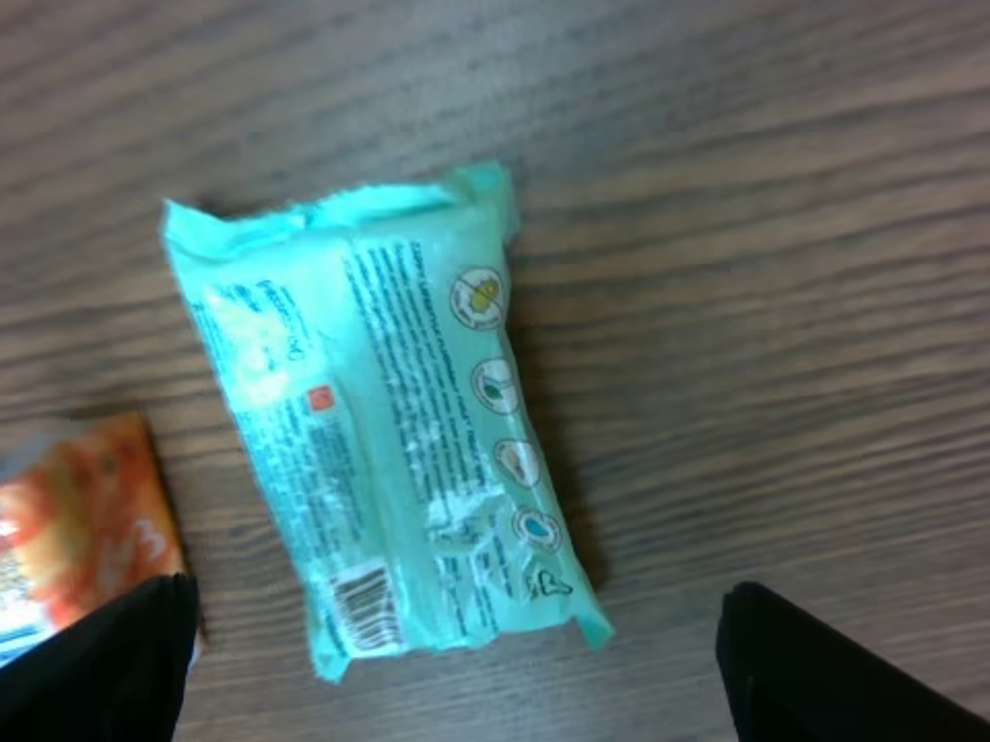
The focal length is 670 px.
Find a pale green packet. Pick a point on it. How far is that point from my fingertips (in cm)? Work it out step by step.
Where the fingertips would meet: pixel (459, 613), depth ≈ 9.5 cm
Pale green packet: pixel (345, 289), depth ≈ 13.9 cm
Forward = object depth − fingertip depth = 13.9 − 9.5 = 4.4 cm
Right of the fingertips ≈ -2.4 cm
Down from the fingertips ≈ -5.1 cm
Total distance = √(forward² + right² + down²) = √(4.4² + (-2.4)² + (-5.1)²) = 7.2 cm
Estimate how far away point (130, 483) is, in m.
0.169
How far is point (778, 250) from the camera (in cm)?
16.0
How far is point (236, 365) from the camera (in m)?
0.149
